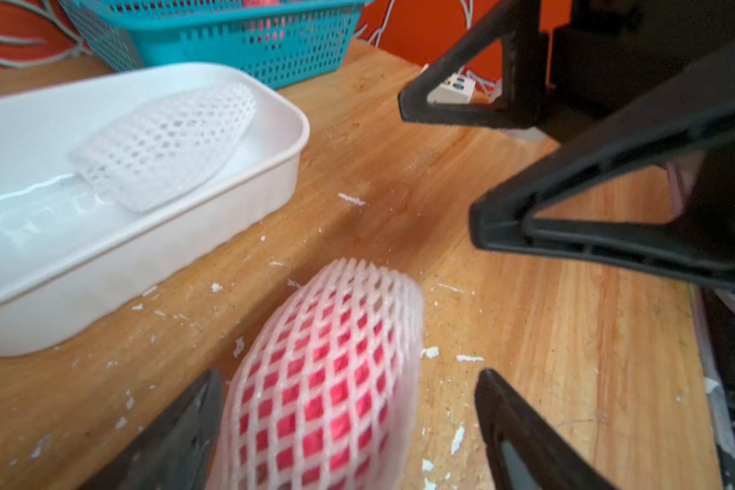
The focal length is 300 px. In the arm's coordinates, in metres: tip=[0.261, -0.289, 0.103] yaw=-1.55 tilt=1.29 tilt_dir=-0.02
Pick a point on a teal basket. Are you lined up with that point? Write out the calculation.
Teal basket: pixel (139, 28)
Where the gripper would land if lowered vertically: (327, 450)
Offset right in the picture ~ -0.170 m
Offset up in the picture ~ 0.229 m
Picture right, in the arm's axes = (cos(yaw), sin(yaw)) = (cos(-1.55), sin(-1.55)) = (0.021, -1.000)
Picture up, in the arm's axes = (-sin(yaw), cos(yaw)) = (1.000, 0.021)
Move = offset right * picture right + offset up * picture up = -0.170 * (0.021, -1.000) + 0.229 * (1.000, 0.021) = (0.225, 0.175) m
Target = tip + move = (0.261, -0.289) + (0.225, 0.175) = (0.486, -0.114) m
Distance to move = sqrt(0.225**2 + 0.175**2) = 0.285 m
Lined up (within 0.02 m)? 0.285 >= 0.02, so no
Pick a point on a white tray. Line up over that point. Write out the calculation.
White tray: pixel (12, 265)
Where the gripper would land if lowered vertically: (327, 450)
Offset right in the picture ~ -0.205 m
Offset up in the picture ~ 0.082 m
Picture right, in the arm's axes = (cos(yaw), sin(yaw)) = (cos(-1.55), sin(-1.55)) = (0.021, -1.000)
Picture up, in the arm's axes = (-sin(yaw), cos(yaw)) = (1.000, 0.021)
Move = offset right * picture right + offset up * picture up = -0.205 * (0.021, -1.000) + 0.082 * (1.000, 0.021) = (0.078, 0.207) m
Target = tip + move = (0.261, -0.289) + (0.078, 0.207) = (0.339, -0.082) m
Distance to move = sqrt(0.078**2 + 0.207**2) = 0.221 m
Lined up already (within 0.02 m)? 0.221 >= 0.02, so no
